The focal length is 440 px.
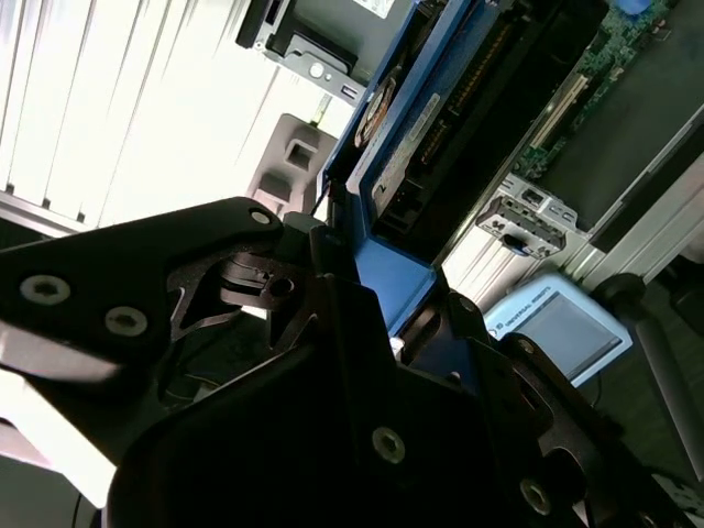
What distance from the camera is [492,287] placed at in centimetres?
62.0

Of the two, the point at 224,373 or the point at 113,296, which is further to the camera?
the point at 224,373

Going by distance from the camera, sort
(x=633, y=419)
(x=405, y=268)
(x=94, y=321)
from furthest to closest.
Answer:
(x=633, y=419)
(x=405, y=268)
(x=94, y=321)

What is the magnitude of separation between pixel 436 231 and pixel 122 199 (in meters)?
0.49

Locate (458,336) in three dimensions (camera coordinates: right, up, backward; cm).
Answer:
(2.7, -1.9, -11.0)

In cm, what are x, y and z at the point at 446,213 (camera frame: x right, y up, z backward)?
(2.8, 1.4, -12.9)

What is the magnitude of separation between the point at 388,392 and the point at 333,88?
0.28m

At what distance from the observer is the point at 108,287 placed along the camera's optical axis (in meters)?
0.07

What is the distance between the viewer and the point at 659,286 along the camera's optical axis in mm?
990

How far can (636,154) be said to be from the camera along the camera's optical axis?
381 mm

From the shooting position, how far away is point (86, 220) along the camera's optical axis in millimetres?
530

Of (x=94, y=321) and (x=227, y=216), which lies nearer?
(x=94, y=321)

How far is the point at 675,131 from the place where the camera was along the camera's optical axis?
1.145 feet

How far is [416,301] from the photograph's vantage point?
13.5 centimetres

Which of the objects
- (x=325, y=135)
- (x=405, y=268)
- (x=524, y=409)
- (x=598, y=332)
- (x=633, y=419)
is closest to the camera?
(x=524, y=409)

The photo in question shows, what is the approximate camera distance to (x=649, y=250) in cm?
60.4

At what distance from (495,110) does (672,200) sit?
59.4cm

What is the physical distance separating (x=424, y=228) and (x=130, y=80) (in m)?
0.45

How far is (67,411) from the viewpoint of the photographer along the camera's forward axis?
61 millimetres

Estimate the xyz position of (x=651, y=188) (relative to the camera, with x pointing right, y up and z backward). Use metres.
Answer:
(0.255, 0.062, -0.364)

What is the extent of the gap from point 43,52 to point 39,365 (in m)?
0.51

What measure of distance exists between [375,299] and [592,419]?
6.1 centimetres

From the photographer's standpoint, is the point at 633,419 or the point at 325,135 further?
the point at 633,419
